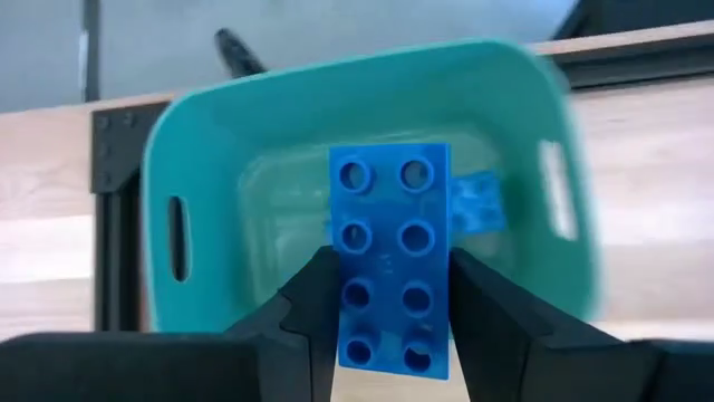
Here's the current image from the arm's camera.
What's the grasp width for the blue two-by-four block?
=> Close to 2.8 centimetres.
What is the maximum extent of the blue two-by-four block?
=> I'd say 6.0 centimetres.
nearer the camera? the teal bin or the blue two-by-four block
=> The blue two-by-four block is closer.
